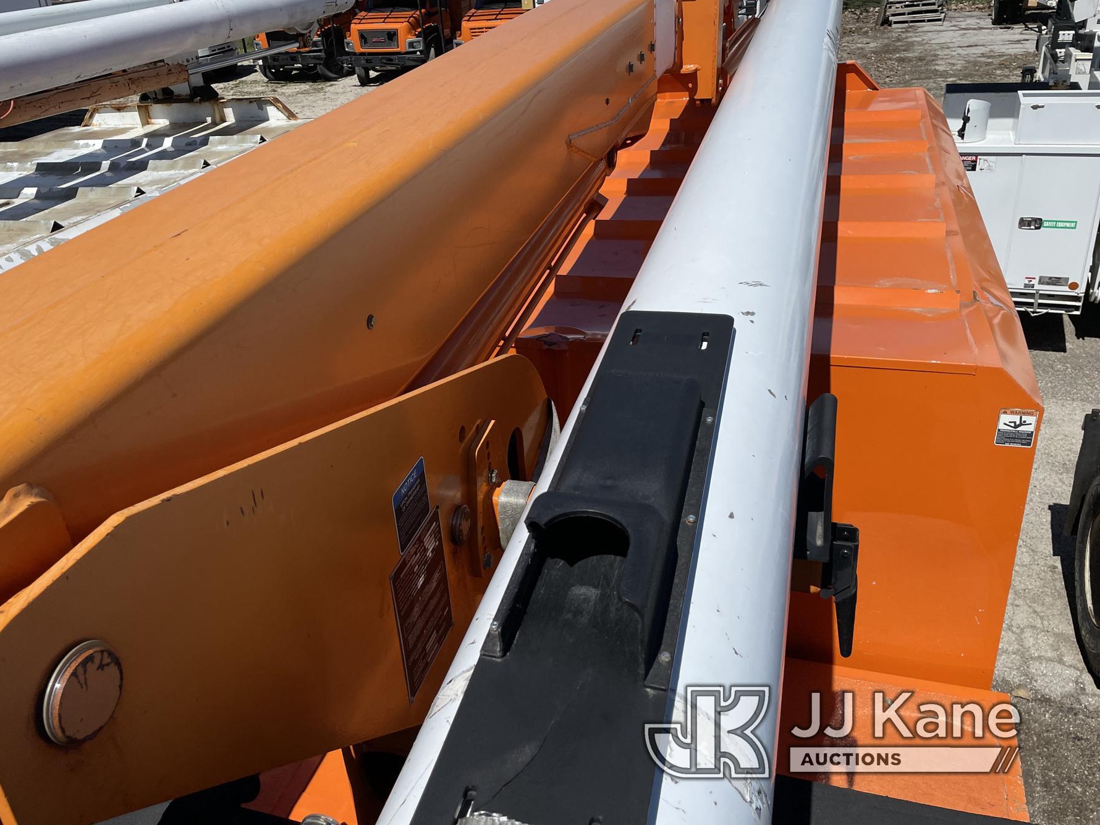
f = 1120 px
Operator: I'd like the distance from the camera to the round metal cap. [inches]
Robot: 36.2in.
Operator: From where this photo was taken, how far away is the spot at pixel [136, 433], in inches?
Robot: About 37.3in.
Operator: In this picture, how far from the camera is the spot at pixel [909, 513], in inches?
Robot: The depth is 52.6in.
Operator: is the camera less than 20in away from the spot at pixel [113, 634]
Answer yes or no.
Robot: No
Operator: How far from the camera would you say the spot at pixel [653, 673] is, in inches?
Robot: Roughly 36.5in from the viewpoint.
